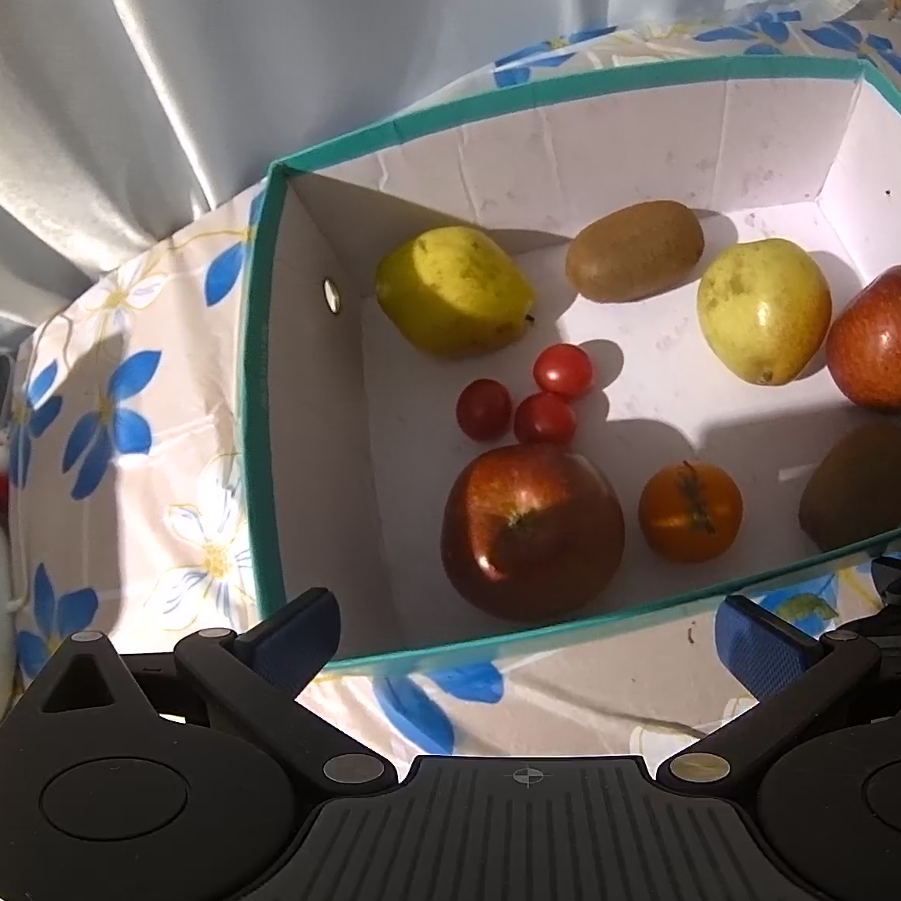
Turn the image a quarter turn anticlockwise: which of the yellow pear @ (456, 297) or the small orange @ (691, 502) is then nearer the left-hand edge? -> The yellow pear
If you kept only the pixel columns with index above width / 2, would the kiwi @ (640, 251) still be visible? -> Yes
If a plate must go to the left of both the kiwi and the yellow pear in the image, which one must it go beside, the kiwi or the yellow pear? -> The yellow pear
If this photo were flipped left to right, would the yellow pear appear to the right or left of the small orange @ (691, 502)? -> Right
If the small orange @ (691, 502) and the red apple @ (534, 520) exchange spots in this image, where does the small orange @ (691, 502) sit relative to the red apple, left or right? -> Left
